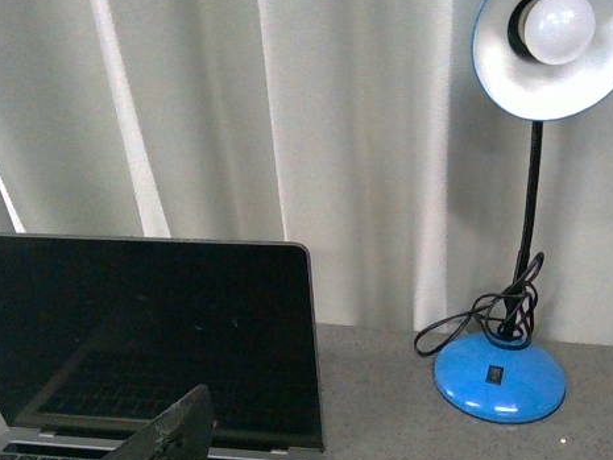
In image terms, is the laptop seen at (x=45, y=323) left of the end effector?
Yes.
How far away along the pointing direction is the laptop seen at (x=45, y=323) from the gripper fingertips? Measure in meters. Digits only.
0.272
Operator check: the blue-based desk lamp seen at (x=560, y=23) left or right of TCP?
right
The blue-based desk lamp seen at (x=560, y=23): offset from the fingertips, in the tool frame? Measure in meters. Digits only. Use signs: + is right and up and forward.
(0.121, 0.045, 0.333)
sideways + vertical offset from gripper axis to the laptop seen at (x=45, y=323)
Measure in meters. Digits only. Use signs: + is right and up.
(-0.276, -0.170)
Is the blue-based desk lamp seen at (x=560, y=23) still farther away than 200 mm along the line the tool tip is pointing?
Yes.
